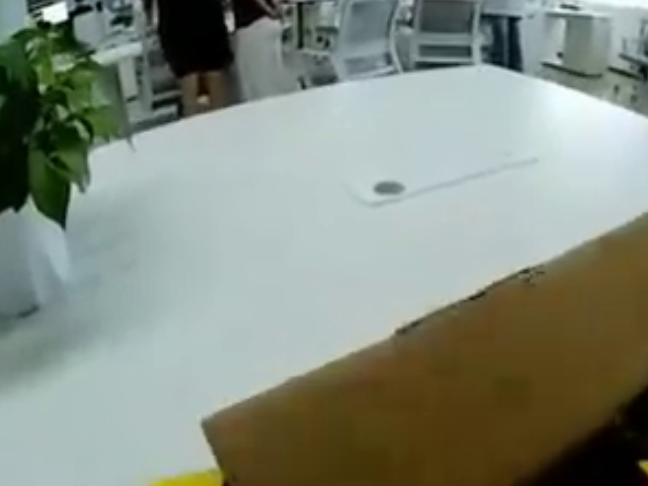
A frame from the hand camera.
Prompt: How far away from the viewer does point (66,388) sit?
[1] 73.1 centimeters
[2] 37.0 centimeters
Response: 2

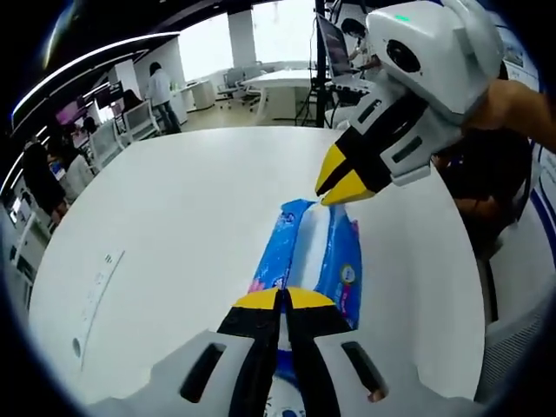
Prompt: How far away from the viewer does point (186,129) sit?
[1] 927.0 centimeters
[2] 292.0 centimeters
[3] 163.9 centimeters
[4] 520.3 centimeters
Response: 2

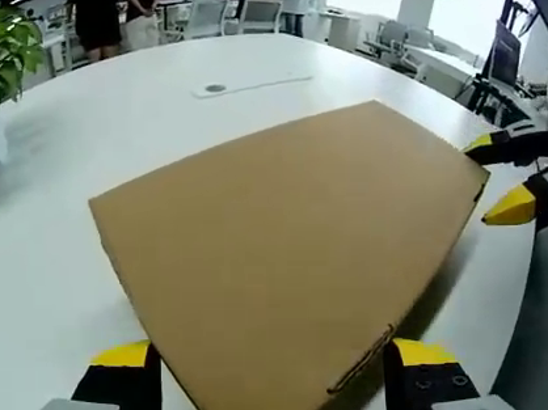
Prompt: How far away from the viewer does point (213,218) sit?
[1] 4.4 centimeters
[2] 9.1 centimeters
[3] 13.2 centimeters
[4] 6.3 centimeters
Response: 3

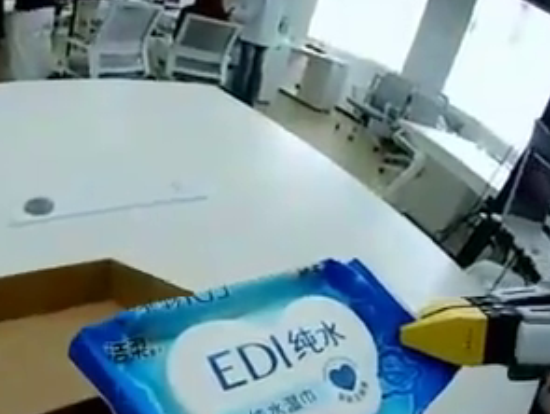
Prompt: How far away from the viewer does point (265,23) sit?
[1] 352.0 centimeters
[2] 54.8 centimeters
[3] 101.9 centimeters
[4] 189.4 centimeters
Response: 1

